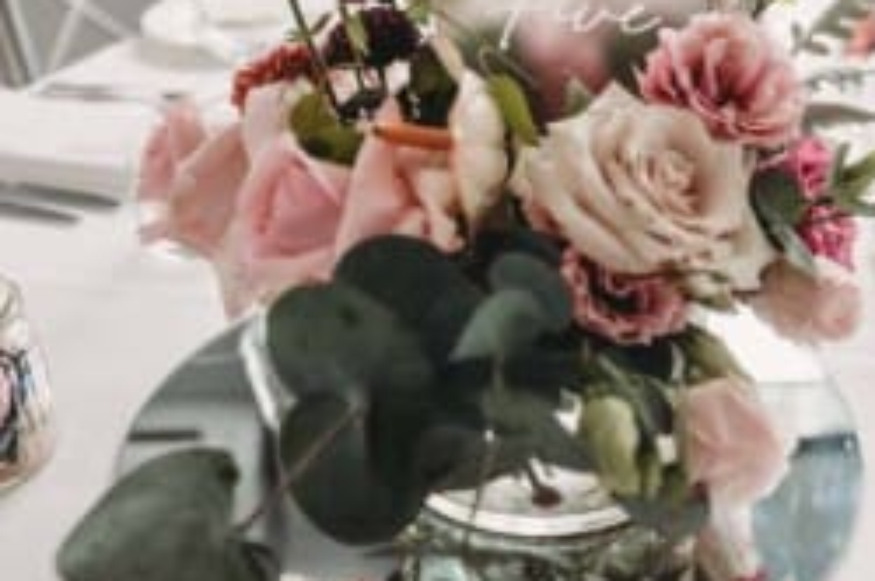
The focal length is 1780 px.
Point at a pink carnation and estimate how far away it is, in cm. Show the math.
Location: (726, 78)
Endpoints: (656, 47), (799, 117)
Span in the image = sqrt((799 - 656)^2 + (117 - 47)^2) = 159 px
True span: about 5.7 cm
Depth = focal length * true span / span in the image = 1780 * 5.7 / 159 = 63.8 cm
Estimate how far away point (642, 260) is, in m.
0.614
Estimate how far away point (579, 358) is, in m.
0.625
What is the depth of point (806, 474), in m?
0.852
